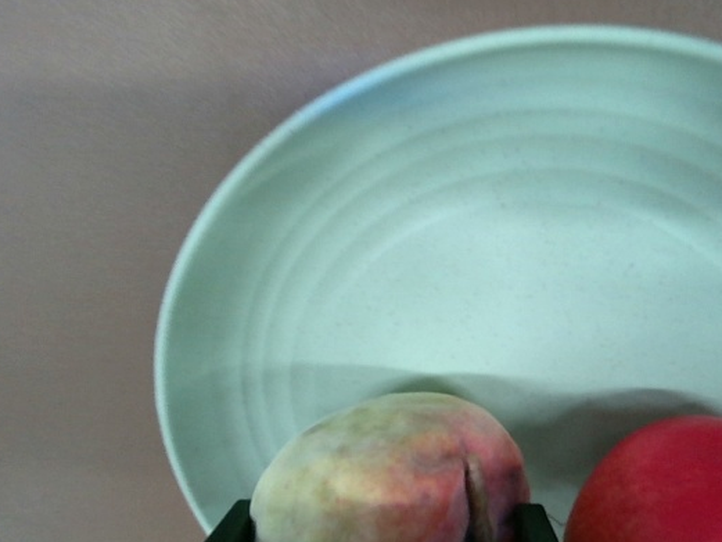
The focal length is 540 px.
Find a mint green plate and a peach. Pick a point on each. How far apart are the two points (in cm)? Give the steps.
Mint green plate: at (596, 232), depth ~ 14.6 cm
Peach: at (374, 509), depth ~ 11.7 cm
Offset across the image ~ 8.7 cm
Depth offset = 14.6 - 11.7 = 2.9 cm
Straight-line distance = sqrt(offset across the image**2 + depth offset**2) = sqrt(8.7**2 + 2.9**2) = 9.2 cm
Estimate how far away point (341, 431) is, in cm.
13.3
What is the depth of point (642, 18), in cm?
12.6
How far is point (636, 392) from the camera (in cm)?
16.5
